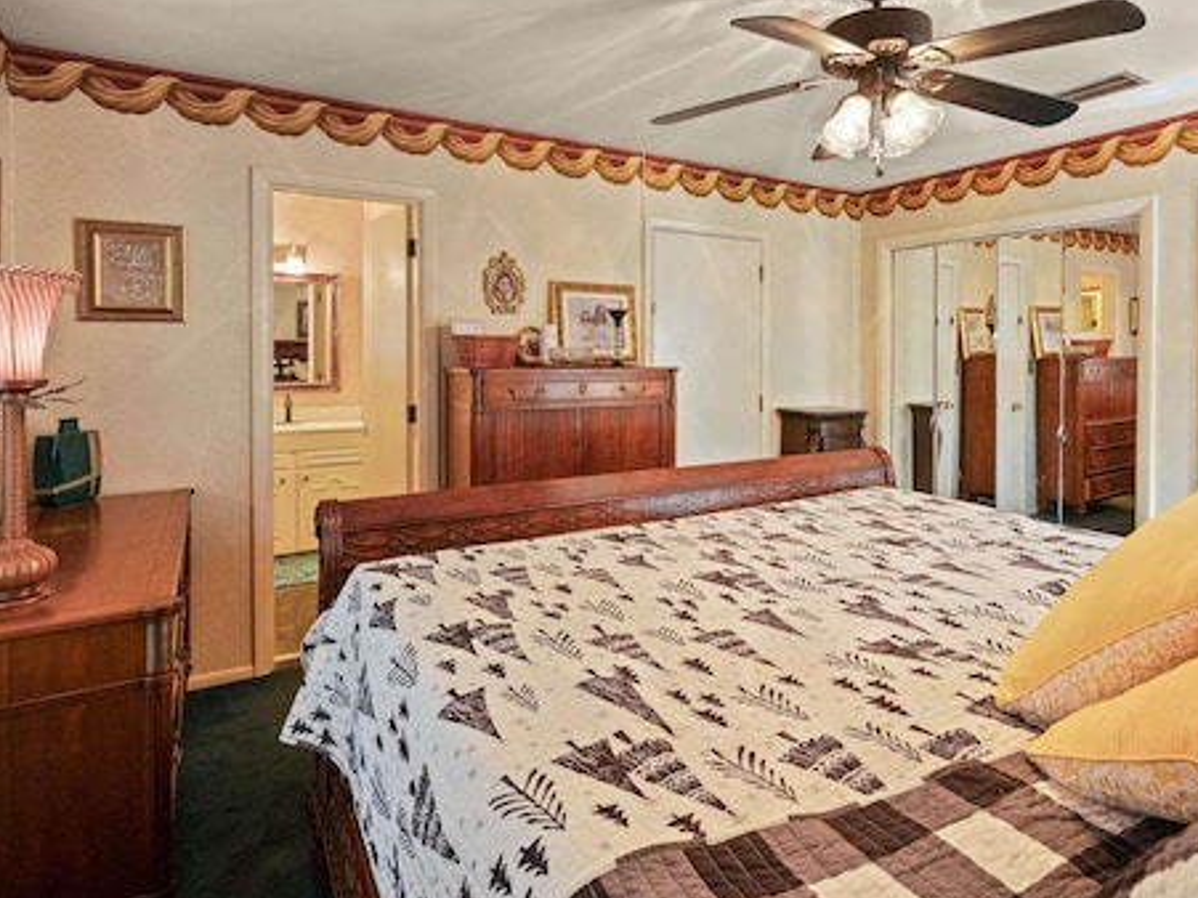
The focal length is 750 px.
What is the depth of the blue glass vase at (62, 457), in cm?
270.7
